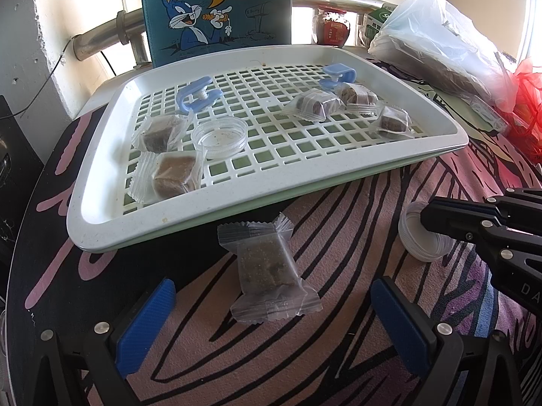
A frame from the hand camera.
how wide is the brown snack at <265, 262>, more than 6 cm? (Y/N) N
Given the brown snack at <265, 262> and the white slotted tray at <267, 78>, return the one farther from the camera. the white slotted tray
